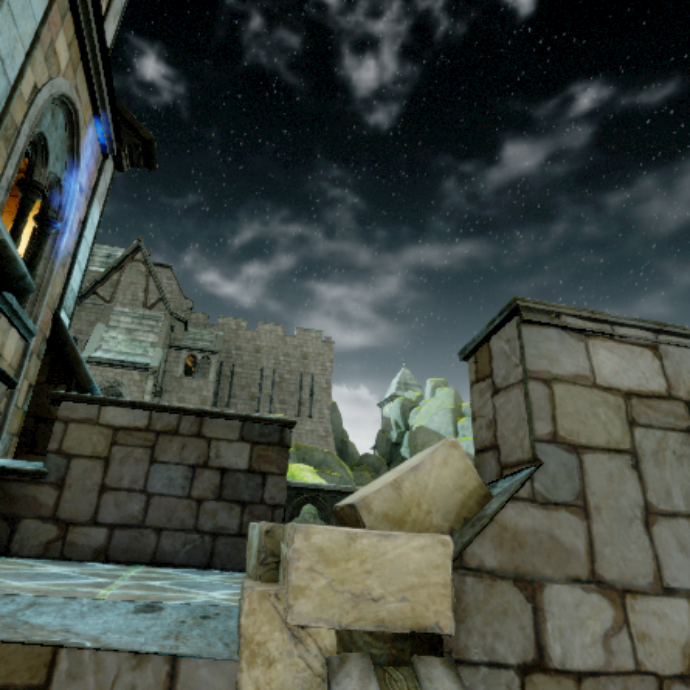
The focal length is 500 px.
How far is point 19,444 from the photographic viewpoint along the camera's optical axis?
661 centimetres

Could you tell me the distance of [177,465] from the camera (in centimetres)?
534

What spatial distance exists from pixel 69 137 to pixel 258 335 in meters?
33.6

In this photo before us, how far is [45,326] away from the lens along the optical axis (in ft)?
22.7

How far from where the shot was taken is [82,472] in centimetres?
503

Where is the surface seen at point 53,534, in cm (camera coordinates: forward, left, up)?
(478, 288, -185)

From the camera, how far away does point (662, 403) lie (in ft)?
9.79

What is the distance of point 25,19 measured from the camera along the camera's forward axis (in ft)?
15.0

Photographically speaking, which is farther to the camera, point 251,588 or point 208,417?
point 208,417

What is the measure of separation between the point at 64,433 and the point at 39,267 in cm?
277

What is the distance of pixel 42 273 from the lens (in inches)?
258

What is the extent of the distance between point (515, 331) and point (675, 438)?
1011 mm

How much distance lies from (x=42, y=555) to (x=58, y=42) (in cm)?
585

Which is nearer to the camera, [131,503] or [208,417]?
[131,503]

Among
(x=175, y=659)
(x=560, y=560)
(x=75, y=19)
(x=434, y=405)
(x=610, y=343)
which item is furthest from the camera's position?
(x=434, y=405)

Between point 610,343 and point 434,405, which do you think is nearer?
point 610,343

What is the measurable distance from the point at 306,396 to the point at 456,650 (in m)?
37.8

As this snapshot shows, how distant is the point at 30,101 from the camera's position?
201 inches

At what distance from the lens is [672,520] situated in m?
2.74

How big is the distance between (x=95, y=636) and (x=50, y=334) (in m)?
6.37

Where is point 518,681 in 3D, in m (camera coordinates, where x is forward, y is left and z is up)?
(2.25, -0.71, -1.39)

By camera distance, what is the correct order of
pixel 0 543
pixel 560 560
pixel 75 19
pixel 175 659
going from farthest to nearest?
pixel 75 19 → pixel 0 543 → pixel 560 560 → pixel 175 659

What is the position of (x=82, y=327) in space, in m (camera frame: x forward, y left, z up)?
(33.55, 18.61, 1.27)
